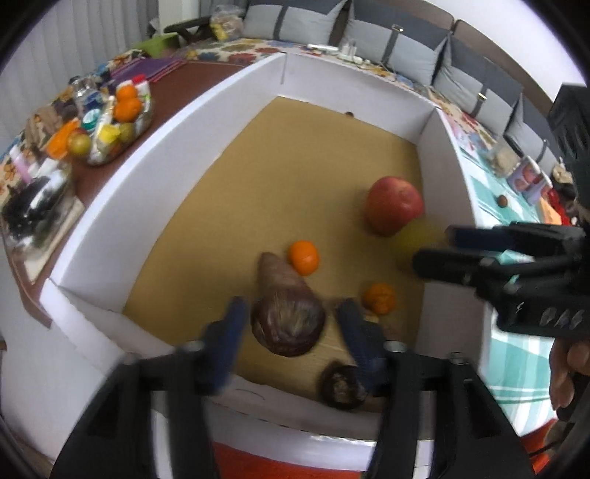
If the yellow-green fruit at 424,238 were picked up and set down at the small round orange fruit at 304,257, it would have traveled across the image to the left.
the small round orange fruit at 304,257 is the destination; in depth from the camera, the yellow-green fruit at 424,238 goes farther
